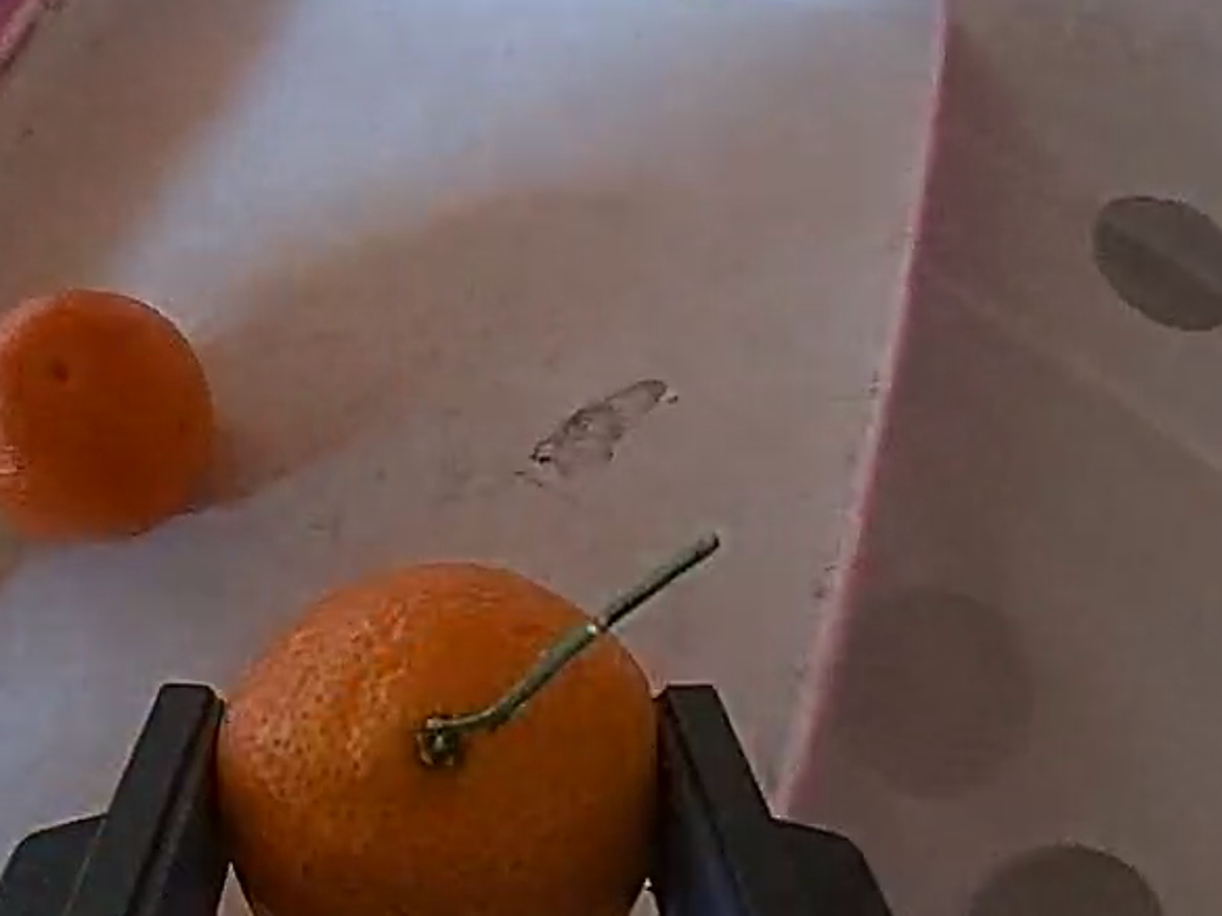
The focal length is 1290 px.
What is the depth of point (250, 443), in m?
0.21
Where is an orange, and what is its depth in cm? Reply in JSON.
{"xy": [82, 393], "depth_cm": 18.2}
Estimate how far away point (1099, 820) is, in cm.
15.3
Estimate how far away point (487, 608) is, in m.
0.11
